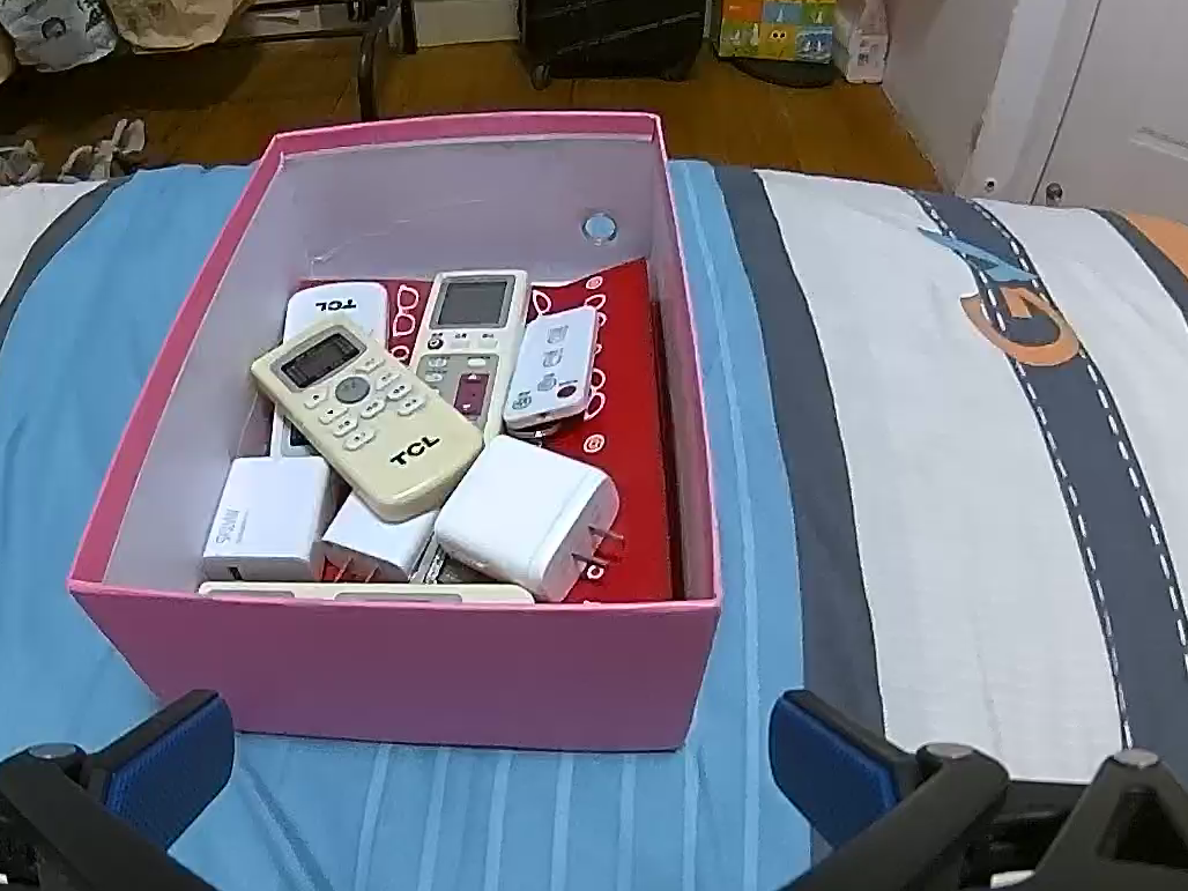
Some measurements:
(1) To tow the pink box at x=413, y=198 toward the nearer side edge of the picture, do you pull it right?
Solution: no
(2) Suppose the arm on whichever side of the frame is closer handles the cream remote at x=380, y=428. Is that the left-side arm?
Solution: yes
